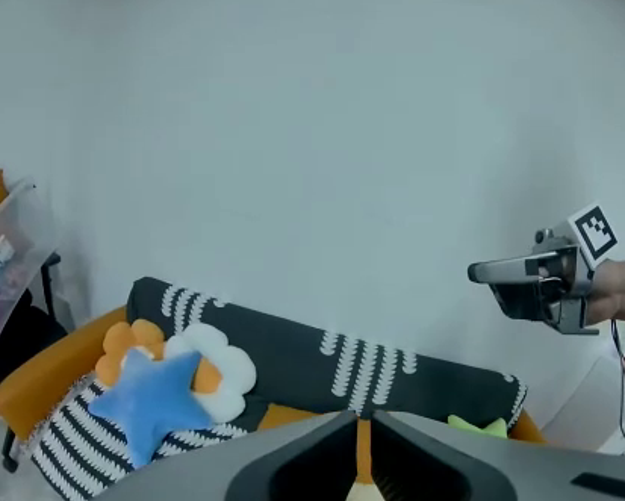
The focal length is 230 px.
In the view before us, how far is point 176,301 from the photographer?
0.787 metres

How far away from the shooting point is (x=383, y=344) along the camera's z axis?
2.125ft

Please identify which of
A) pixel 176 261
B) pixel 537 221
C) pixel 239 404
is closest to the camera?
pixel 537 221

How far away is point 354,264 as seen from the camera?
0.639 metres

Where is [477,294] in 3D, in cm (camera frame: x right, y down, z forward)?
(47.2, 11.3, 54.5)

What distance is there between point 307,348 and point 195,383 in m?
0.378

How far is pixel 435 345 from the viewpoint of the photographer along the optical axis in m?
0.604

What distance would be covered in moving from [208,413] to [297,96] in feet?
2.999

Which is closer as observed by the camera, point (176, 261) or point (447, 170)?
point (447, 170)

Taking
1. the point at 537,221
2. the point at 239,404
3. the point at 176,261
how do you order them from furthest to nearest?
the point at 176,261, the point at 239,404, the point at 537,221

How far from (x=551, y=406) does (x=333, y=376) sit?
3.147ft

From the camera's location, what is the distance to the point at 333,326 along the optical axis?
68.9 centimetres

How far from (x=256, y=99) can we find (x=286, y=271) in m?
0.517

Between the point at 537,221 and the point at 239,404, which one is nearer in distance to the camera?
the point at 537,221

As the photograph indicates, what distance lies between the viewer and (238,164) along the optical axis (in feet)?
2.270

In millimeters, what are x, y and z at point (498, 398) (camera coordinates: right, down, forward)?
(583, 461, 478)

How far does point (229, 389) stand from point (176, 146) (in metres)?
0.807

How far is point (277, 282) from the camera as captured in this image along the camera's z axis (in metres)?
0.717

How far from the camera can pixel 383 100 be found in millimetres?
550

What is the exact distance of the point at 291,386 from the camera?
0.666 m

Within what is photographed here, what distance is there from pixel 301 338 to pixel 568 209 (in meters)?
0.906

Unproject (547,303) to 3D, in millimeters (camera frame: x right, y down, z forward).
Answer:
(260, 48, 171)
